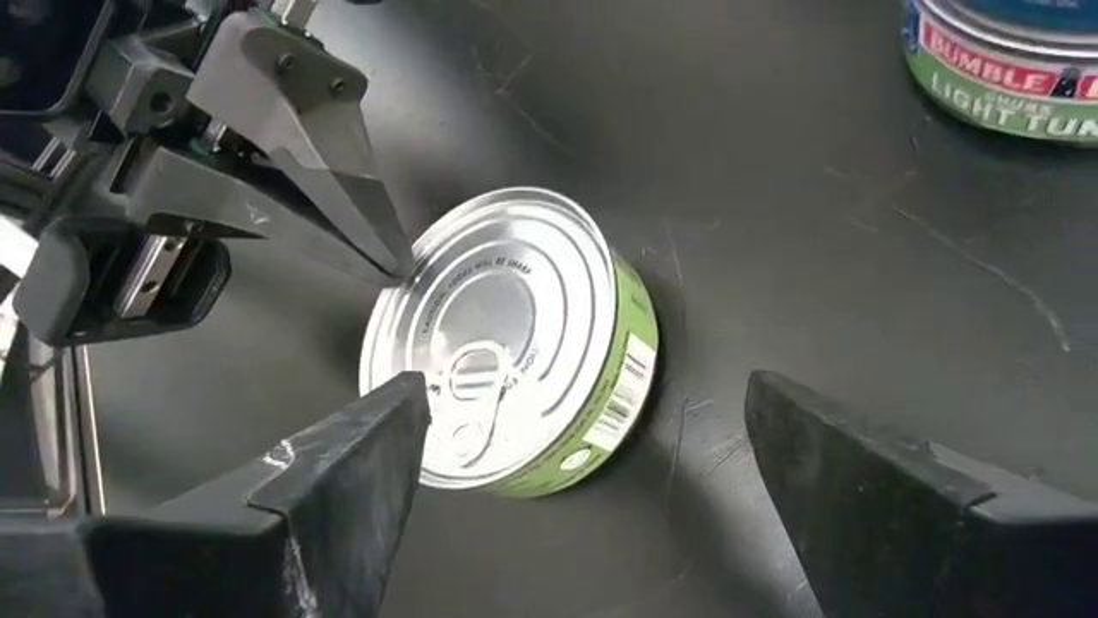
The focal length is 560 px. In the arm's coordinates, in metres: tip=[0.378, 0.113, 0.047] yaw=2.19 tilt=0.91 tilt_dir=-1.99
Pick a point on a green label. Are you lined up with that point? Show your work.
Green label: pixel (577, 454)
Going straight down, the gripper lands at: (692, 433)
Error right in the picture ≈ -0.022 m
Error up in the picture ≈ -0.007 m
Picture right, in the arm's axes = (cos(yaw), sin(yaw)) = (cos(2.19), sin(2.19)) = (-0.580, 0.814)
Picture up, in the arm's axes = (-sin(yaw), cos(yaw)) = (-0.814, -0.580)
Move = error right × picture right + error up × picture up = -0.022 × (-0.580, 0.814) + (-0.007) × (-0.814, -0.580) = (0.018, -0.014) m
Goal = tip + move = (0.378, 0.113) + (0.018, -0.014) = (0.396, 0.099) m
Length of the move = √(0.018² + (-0.014)²) = 0.023 m
Lined up (within 0.02 m)? 0.023 ≥ 0.02, so no
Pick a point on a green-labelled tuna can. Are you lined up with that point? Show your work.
Green-labelled tuna can: pixel (517, 316)
Going straight down, the gripper lands at: (692, 433)
Error right in the picture ≈ -0.032 m
Error up in the picture ≈ 0.028 m
Picture right, in the arm's axes = (cos(yaw), sin(yaw)) = (cos(2.19), sin(2.19)) = (-0.580, 0.814)
Picture up, in the arm's axes = (-sin(yaw), cos(yaw)) = (-0.814, -0.580)
Move = error right × picture right + error up × picture up = -0.032 × (-0.580, 0.814) + 0.028 × (-0.814, -0.580) = (-0.004, -0.042) m
Goal = tip + move = (0.378, 0.113) + (-0.004, -0.042) = (0.374, 0.071) m
Length of the move = √((-0.004)² + (-0.042)²) = 0.042 m
Lined up (within 0.02 m)? 0.042 ≥ 0.02, so no
